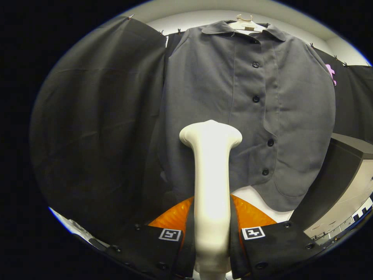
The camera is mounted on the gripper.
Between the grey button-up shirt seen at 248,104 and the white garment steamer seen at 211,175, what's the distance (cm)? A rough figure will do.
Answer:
20
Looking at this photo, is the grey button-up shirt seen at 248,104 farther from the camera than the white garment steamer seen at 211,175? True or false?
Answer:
true
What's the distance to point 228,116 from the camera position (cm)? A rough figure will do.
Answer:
26
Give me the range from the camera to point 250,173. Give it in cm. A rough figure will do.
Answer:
25
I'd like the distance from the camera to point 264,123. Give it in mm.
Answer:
227
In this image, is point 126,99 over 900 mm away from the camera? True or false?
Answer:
false
